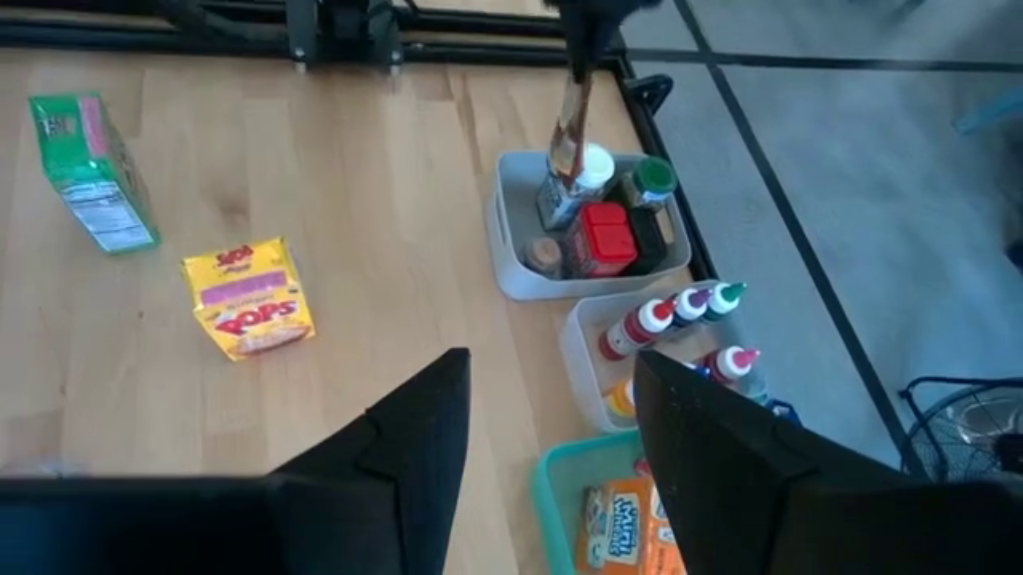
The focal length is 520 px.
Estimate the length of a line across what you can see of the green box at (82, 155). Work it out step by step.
Real size ≈ 13.3 cm
Endpoints: (52, 94), (130, 250)
Size in pixels = √((130 - 52)² + (250 - 94)²) = 174 px
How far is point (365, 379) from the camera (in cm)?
47.3
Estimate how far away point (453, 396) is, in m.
0.084
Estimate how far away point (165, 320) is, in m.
0.446
